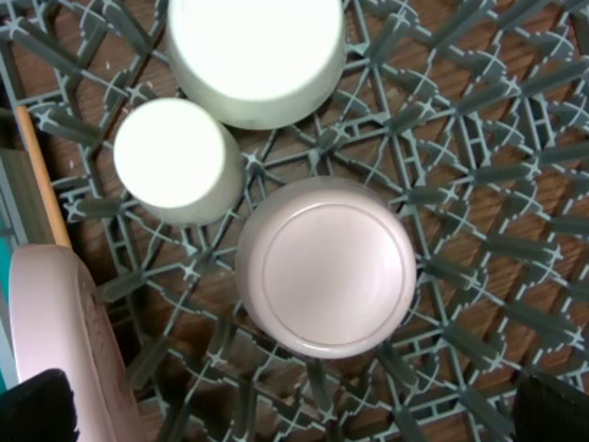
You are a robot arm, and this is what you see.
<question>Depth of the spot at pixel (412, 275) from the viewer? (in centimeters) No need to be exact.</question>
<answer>27 centimeters</answer>
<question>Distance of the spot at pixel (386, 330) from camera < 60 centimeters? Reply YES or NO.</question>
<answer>YES</answer>
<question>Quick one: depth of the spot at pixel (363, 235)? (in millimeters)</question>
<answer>266 millimeters</answer>
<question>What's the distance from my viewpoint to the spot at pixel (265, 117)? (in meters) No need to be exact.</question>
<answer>0.29 meters</answer>
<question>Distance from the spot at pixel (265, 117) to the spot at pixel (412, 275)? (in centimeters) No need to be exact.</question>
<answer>13 centimeters</answer>
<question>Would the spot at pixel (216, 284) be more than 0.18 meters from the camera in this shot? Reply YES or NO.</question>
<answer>YES</answer>
